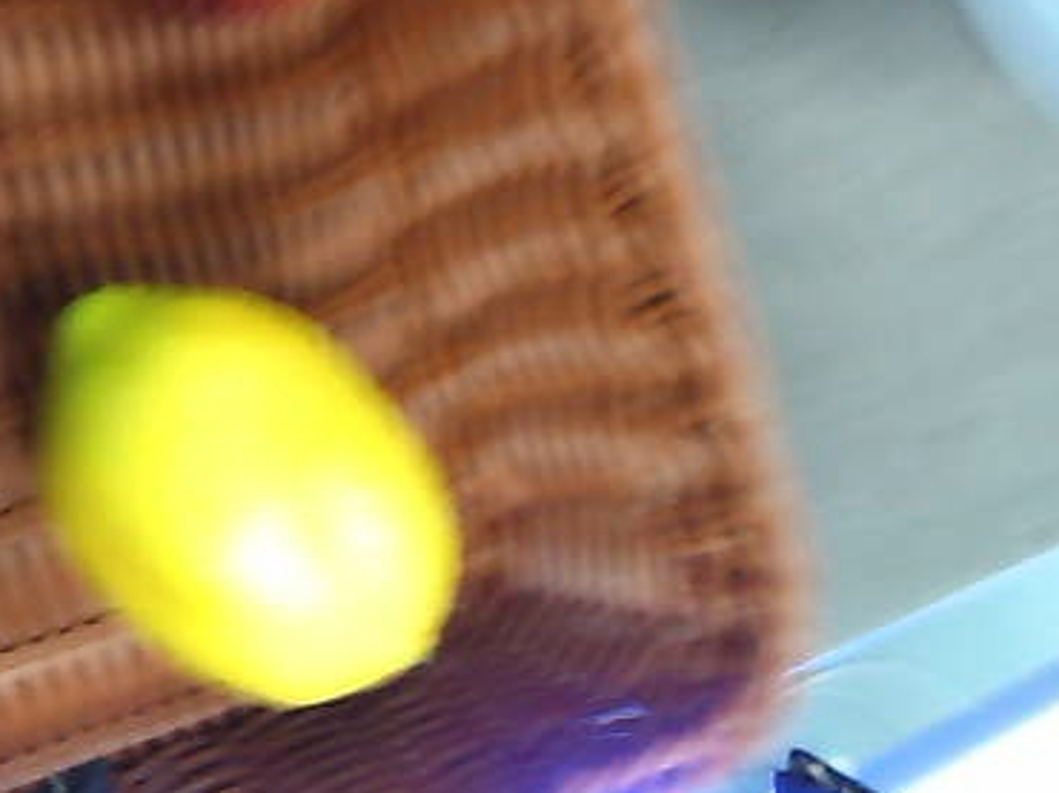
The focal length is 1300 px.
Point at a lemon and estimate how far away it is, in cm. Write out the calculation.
Location: (244, 493)
Endpoints: (65, 312), (415, 662)
Apparent size = sqrt((415 - 65)^2 + (662 - 312)^2) = 495 px
True size ≈ 8.3 cm
Depth = focal length * true size / apparent size = 1300 * 8.3 / 495 = 21.8 cm
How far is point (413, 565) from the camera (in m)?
0.22
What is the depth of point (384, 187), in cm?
27.0
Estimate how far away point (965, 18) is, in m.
0.37
